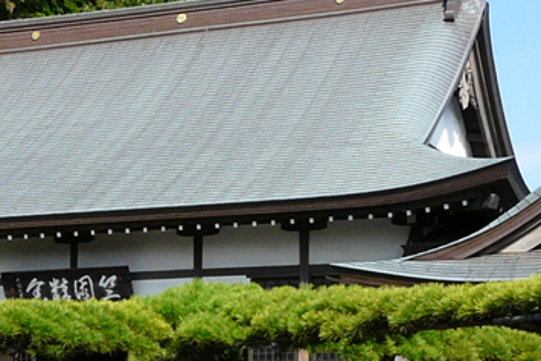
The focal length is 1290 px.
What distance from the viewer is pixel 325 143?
20846 millimetres

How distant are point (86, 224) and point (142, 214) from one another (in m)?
1.03

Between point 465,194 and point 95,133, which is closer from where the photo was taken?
point 465,194

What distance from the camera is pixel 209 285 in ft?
44.6

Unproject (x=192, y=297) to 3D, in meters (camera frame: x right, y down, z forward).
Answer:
(-0.81, 1.22, 13.43)

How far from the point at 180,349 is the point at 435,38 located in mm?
11052

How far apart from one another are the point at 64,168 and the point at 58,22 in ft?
19.2

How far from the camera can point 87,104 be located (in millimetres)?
24902

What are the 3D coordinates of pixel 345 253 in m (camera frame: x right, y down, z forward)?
(1.10, 1.08, 19.06)

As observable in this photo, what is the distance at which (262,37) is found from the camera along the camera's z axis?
25.2m

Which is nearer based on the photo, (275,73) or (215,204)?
(215,204)

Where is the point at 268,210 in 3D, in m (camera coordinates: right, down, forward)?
(-0.02, 0.44, 18.65)

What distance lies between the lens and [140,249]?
20454 millimetres

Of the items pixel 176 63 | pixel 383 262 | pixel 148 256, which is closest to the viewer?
pixel 383 262

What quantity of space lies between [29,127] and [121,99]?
1.84 m

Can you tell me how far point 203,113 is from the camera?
76.5 ft

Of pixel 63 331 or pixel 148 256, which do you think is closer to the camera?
pixel 63 331

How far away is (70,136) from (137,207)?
16.1ft

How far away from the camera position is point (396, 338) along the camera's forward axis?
13.2m

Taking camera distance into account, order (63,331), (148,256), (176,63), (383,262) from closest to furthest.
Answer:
(63,331) → (383,262) → (148,256) → (176,63)

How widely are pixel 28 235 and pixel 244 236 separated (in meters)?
3.50

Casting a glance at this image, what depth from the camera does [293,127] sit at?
21894 millimetres

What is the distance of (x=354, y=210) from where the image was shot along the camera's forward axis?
1822 centimetres
